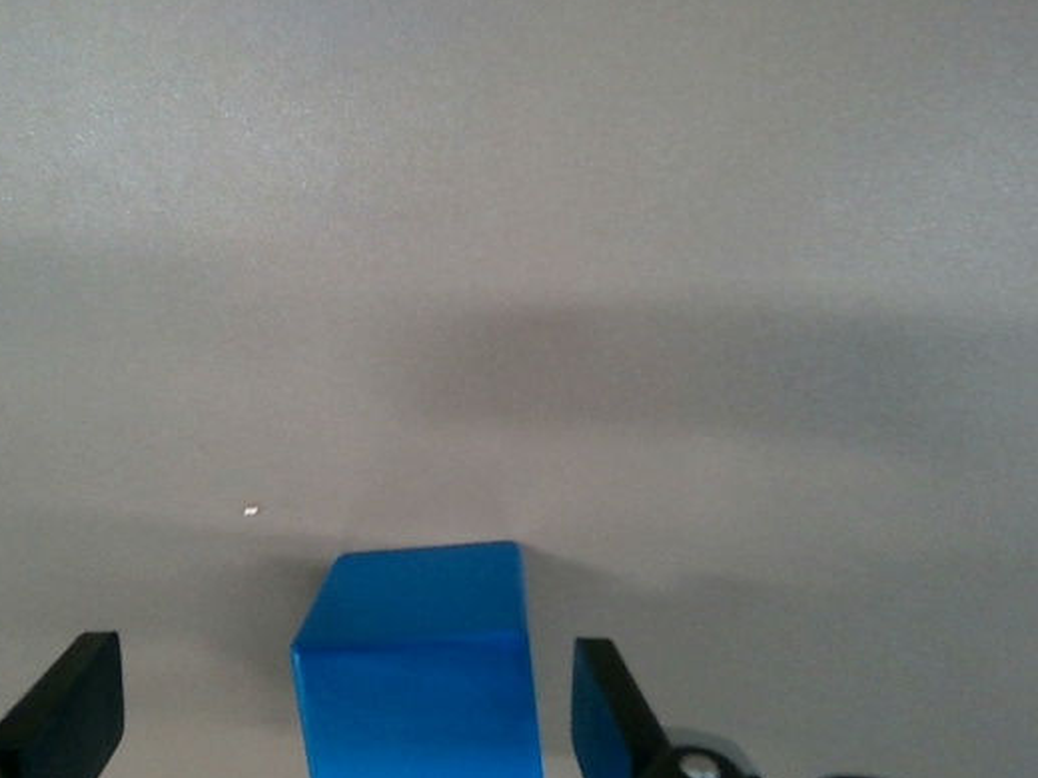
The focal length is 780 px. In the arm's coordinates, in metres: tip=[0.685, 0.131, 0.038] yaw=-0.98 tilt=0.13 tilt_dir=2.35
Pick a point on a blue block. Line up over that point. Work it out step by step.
Blue block: pixel (418, 713)
Spot straight below the gripper: (355, 657)
Offset right in the picture ≈ 0.014 m
Offset up in the picture ≈ -0.007 m
Picture right, in the arm's axes = (cos(yaw), sin(yaw)) = (cos(-0.98), sin(-0.98)) = (0.557, -0.830)
Picture up, in the arm's axes = (-sin(yaw), cos(yaw)) = (0.830, 0.557)
Move = offset right × picture right + offset up × picture up = 0.014 × (0.557, -0.830) + (-0.007) × (0.830, 0.557) = (0.002, -0.016) m
Target = tip + move = (0.685, 0.131) + (0.002, -0.016) = (0.687, 0.115) m
Distance to move = √(0.002² + (-0.016)²) = 0.016 m
Lined up before moving (within 0.02 m)? 0.016 < 0.02, so yes
